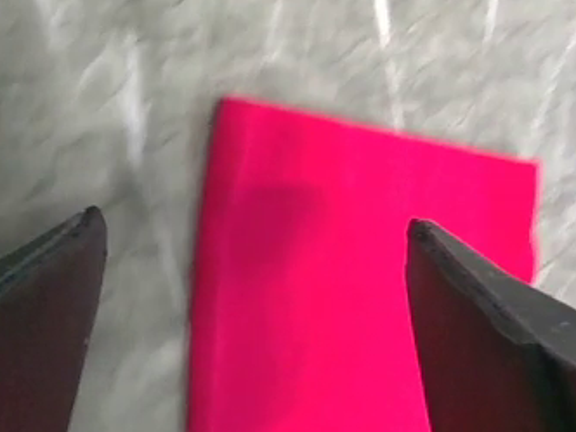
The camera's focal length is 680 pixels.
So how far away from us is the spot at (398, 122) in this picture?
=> approx. 9.2 inches
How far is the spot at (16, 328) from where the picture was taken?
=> approx. 4.1 inches
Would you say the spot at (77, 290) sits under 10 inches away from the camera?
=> yes
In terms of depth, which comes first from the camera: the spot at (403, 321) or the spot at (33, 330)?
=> the spot at (33, 330)
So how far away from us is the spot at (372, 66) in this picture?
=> approx. 8.7 inches
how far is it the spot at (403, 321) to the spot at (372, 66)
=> approx. 3.5 inches
